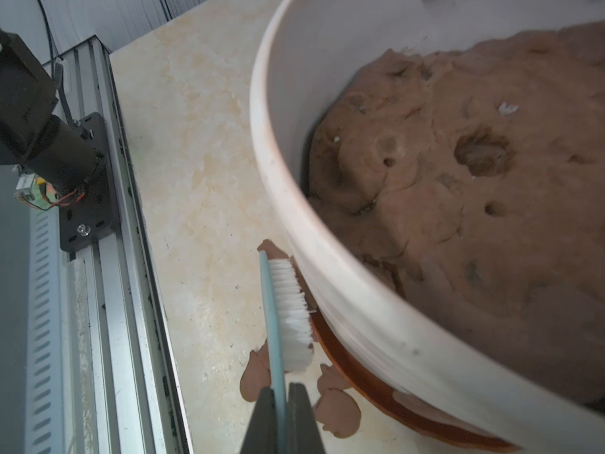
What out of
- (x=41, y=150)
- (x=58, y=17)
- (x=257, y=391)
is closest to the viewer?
(x=257, y=391)

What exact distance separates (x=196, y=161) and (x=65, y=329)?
0.213 metres

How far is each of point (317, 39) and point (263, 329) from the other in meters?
0.194

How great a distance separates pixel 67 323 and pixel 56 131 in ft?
0.624

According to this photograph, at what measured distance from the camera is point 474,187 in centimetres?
12.0

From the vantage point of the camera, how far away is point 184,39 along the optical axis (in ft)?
1.358

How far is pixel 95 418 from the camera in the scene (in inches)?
8.29

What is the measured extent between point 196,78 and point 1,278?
337 millimetres

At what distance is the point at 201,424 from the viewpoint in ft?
0.660

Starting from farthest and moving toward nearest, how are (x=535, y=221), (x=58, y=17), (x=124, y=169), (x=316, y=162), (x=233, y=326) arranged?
(x=58, y=17) > (x=124, y=169) > (x=233, y=326) > (x=316, y=162) > (x=535, y=221)

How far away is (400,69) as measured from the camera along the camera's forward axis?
152 millimetres

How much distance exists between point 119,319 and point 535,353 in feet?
0.985

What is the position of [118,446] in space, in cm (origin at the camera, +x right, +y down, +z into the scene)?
(-15.2, 16.8, 20.1)

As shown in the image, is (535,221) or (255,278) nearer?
(535,221)

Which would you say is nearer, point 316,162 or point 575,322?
point 575,322

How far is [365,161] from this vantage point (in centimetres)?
13.2

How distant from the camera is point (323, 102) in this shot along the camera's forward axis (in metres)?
0.154

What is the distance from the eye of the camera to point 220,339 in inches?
8.87

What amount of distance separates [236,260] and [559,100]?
0.229m

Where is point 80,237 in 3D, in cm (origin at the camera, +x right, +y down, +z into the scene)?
(-25.3, 1.2, 27.9)

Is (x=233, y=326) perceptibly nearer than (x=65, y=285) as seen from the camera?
Yes

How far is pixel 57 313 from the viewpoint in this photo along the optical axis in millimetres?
253

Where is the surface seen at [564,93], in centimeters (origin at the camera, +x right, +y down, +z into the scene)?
(11.4, -5.5, 13.2)
